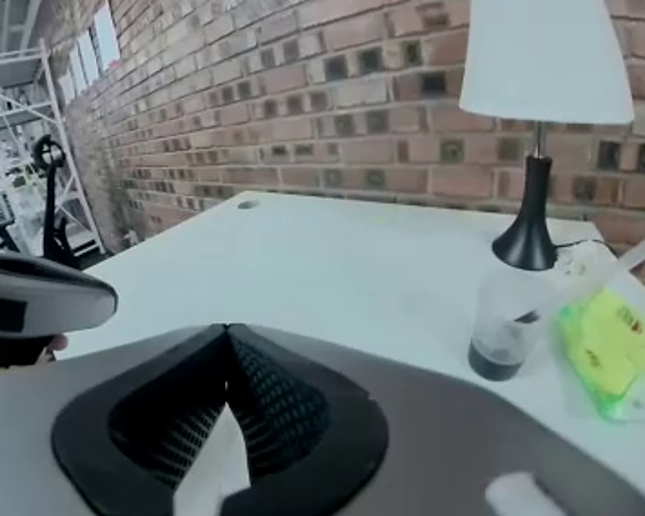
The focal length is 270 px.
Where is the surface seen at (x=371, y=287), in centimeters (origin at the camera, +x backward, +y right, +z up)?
(-37.1, 6.2, -3.8)

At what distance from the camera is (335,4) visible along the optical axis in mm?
414

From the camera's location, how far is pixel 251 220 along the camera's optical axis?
1.889ft

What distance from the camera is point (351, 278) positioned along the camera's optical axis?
0.39 m

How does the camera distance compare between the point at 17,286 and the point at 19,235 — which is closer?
the point at 17,286

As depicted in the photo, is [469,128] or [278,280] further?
[469,128]

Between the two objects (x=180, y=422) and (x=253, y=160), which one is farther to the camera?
(x=253, y=160)

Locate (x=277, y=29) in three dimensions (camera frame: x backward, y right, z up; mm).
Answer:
(-482, -68, 505)

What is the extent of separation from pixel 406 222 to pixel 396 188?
0.337ft

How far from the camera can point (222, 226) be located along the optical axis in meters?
0.56

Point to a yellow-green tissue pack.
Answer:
[620,355]

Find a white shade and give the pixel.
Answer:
(547,37)

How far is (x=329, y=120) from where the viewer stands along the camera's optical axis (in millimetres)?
562

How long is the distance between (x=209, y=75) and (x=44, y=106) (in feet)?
6.81

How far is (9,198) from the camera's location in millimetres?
1275

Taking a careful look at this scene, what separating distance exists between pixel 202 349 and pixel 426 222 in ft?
1.58

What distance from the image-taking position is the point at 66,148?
143.4 cm

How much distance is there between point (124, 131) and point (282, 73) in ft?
3.14

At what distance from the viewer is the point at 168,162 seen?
901 millimetres
